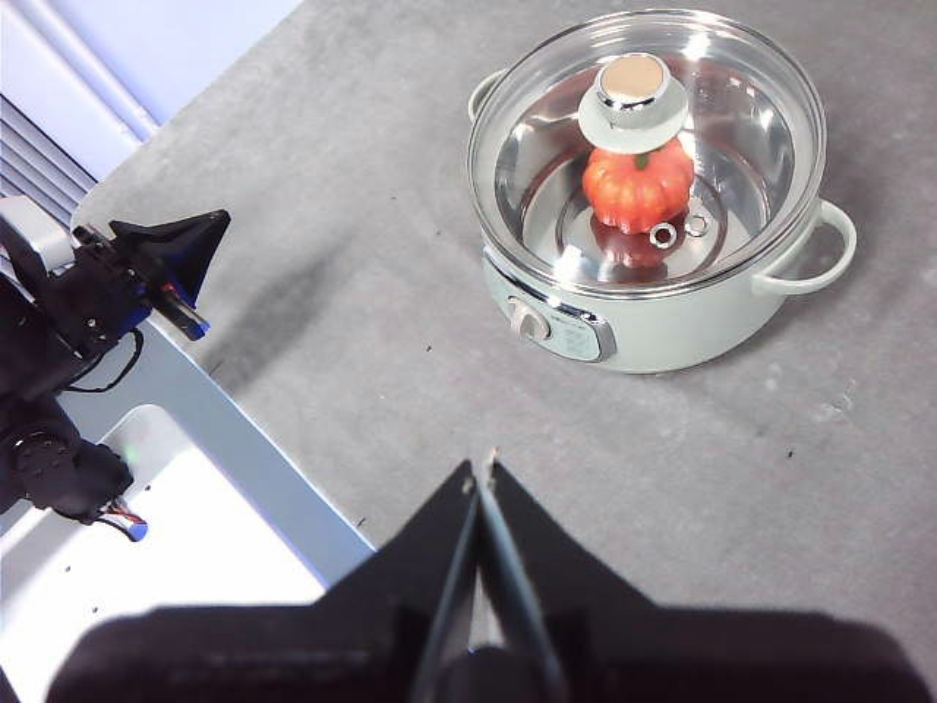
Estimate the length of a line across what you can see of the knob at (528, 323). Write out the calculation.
True span ≈ 3.7 cm
Edge pixels: (508, 307), (547, 338)
Apparent span = √((547 - 508)² + (338 - 307)²) = 50 px
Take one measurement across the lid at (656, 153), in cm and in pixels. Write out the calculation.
True span ≈ 24.1 cm
Edge pixels: (469, 153), (823, 153)
Apparent span = 823 - 469 = 354 px
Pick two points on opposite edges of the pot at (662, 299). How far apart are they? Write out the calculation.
True span ≈ 22.7 cm
Edge pixels: (483, 235), (825, 143)
Apparent span = √((825 - 483)² + (235 - 143)²) = 354 px
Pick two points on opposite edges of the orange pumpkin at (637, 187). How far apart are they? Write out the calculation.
True span ≈ 7.6 cm
Edge pixels: (587, 194), (691, 180)
Apparent span = √((691 - 587)² + (194 - 180)²) = 105 px
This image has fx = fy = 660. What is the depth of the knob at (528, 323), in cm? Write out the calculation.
Depth = focal length × true span / apparent span = 660 × 3.7 / 50 = 48.8 cm
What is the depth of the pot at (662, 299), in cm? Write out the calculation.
Depth = focal length × true span / apparent span = 660 × 22.7 / 354 = 42.3 cm
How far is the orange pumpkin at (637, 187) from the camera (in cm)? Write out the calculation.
Depth = focal length × true span / apparent span = 660 × 7.6 / 105 = 47.8 cm
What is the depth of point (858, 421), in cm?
47.7
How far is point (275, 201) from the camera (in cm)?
70.5
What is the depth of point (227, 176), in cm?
73.7
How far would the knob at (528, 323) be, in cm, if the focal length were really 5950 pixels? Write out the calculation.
Depth = focal length × true span / apparent span = 5950 × 3.7 / 50 = 440.3 cm
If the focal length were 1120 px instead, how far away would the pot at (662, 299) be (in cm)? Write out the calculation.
Depth = focal length × true span / apparent span = 1120 × 22.7 / 354 = 71.8 cm
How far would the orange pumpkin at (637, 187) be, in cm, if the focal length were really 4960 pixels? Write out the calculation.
Depth = focal length × true span / apparent span = 4960 × 7.6 / 105 = 359.0 cm
